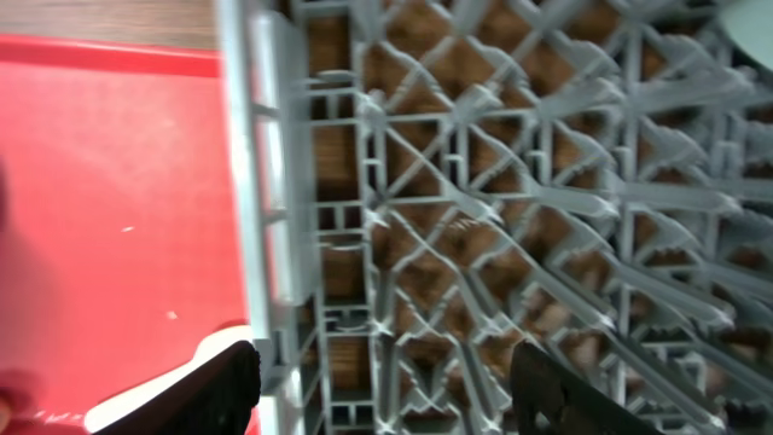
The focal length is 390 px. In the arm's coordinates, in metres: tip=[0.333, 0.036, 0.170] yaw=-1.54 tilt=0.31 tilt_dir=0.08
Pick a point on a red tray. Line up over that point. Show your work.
Red tray: at (122, 284)
Spot straight below the gripper: (388, 237)
Offset right in the image: about -0.197 m
Offset up in the image: about -0.039 m
Image right, in the arm's axes = (cos(yaw), sin(yaw)) = (cos(-1.54), sin(-1.54)) = (0.031, -1.000)
Image up, in the arm's axes = (-sin(yaw), cos(yaw)) = (1.000, 0.031)
Move = offset right * image right + offset up * image up = -0.197 * (0.031, -1.000) + (-0.039) * (1.000, 0.031) = (-0.045, 0.196) m
Target = tip + move = (0.333, 0.036) + (-0.045, 0.196) = (0.288, 0.232) m
Length of the move = sqrt((-0.045)^2 + 0.196^2) = 0.201 m
Lined up before moving (within 0.02 m)? 0.201 >= 0.02, so no
